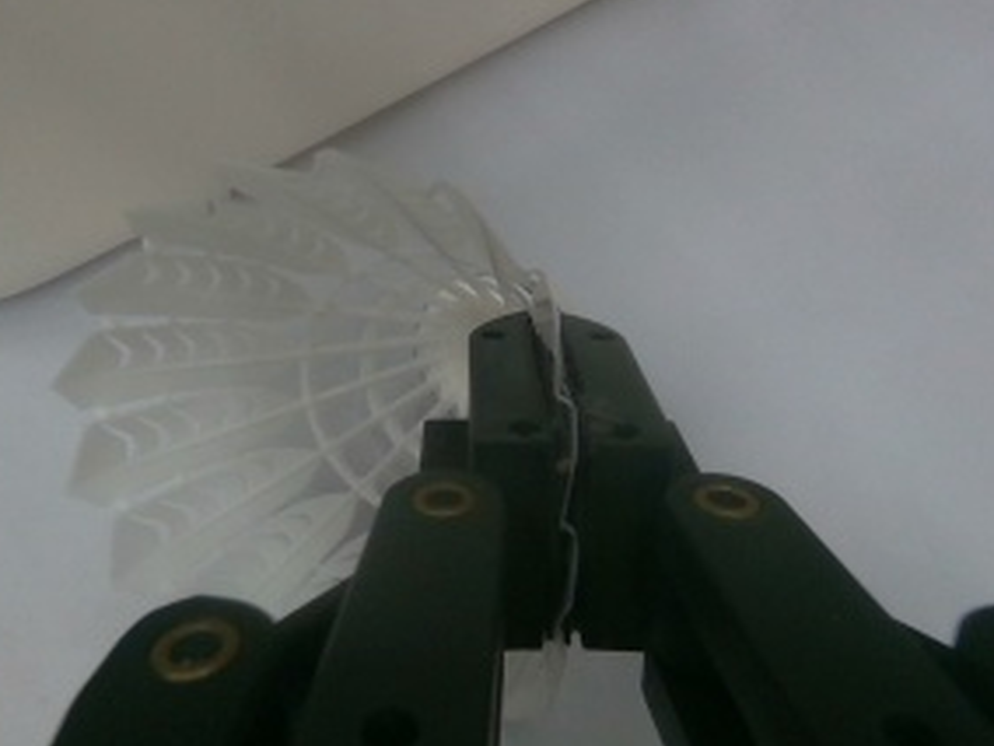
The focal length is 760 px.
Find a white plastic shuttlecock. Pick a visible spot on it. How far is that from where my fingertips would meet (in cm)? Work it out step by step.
Where the fingertips would meet: at (524, 382), depth ≈ 11.2 cm
White plastic shuttlecock: at (299, 299), depth ≈ 14.8 cm
Ahead = object depth - fingertip depth = 14.8 - 11.2 = 3.6 cm
Right of the fingertips ≈ -4.1 cm
Down from the fingertips ≈ -1.4 cm
Distance = sqrt(ahead^2 + right^2 + down^2) = sqrt(3.6^2 + (-4.1)^2 + (-1.4)^2) = 5.6 cm
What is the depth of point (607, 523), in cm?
7.8
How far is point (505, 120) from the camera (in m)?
0.186
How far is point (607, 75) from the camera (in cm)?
19.5
